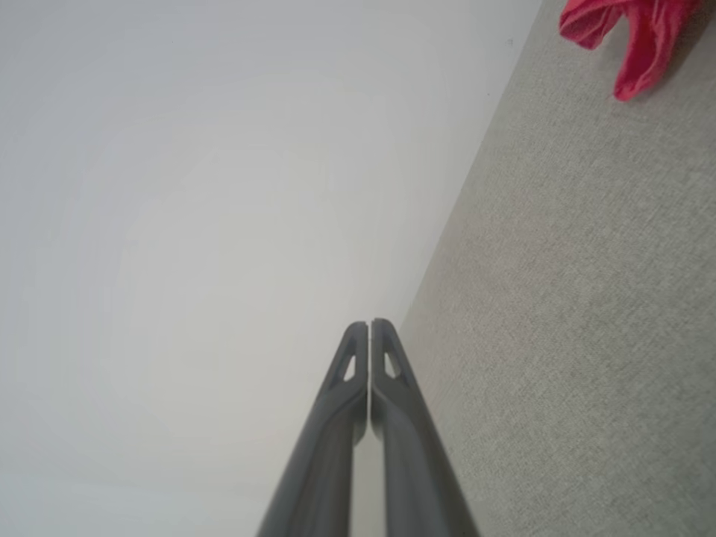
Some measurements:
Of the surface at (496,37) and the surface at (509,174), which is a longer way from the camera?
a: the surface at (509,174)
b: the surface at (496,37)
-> b: the surface at (496,37)
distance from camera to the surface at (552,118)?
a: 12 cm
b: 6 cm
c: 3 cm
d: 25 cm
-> d: 25 cm
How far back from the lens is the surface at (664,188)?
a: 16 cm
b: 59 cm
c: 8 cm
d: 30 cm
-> a: 16 cm
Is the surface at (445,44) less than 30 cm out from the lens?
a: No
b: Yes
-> a: No
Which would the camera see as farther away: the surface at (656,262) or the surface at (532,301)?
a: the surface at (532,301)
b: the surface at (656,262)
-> a: the surface at (532,301)
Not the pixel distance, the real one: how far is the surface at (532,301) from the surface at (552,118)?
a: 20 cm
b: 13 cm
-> b: 13 cm
